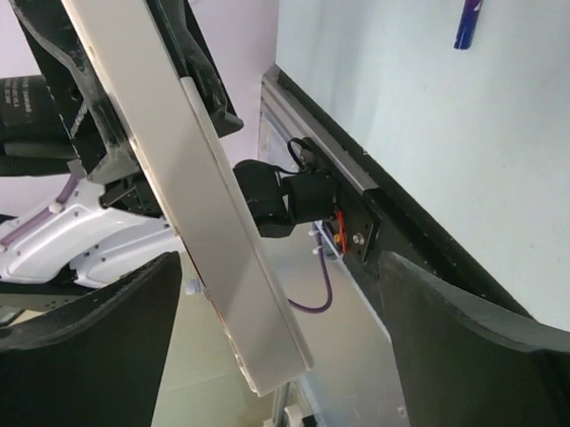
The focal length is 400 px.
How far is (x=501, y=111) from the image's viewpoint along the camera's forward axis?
269 mm

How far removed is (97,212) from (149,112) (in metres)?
0.27

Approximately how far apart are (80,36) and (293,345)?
10.8 centimetres

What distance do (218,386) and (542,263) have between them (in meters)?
1.66

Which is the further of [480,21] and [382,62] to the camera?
[382,62]

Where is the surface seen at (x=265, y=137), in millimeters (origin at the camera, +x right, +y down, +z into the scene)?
(-38, -146, 760)

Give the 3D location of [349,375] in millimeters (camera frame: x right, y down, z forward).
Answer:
(94, 236, 576)

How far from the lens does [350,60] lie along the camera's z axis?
1.443ft

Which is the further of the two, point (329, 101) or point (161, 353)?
point (329, 101)

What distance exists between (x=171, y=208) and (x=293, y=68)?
52.8cm

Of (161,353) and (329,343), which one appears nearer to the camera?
(161,353)

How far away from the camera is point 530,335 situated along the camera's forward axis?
7.0 centimetres

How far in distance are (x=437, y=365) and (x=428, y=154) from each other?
280 mm

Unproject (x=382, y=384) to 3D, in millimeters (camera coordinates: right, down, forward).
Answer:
(120, 210, 485)

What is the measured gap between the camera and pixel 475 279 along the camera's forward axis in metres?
0.33

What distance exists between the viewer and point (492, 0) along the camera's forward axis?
261mm

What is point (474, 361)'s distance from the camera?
7.7 centimetres

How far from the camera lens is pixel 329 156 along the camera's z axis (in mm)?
516

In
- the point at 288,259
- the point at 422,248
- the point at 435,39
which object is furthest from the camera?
the point at 288,259

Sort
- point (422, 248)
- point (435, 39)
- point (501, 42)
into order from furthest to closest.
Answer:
point (422, 248)
point (435, 39)
point (501, 42)

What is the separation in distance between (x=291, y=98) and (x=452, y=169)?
1.177ft

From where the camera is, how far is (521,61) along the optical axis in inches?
9.83

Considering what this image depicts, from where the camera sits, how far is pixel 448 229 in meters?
0.34
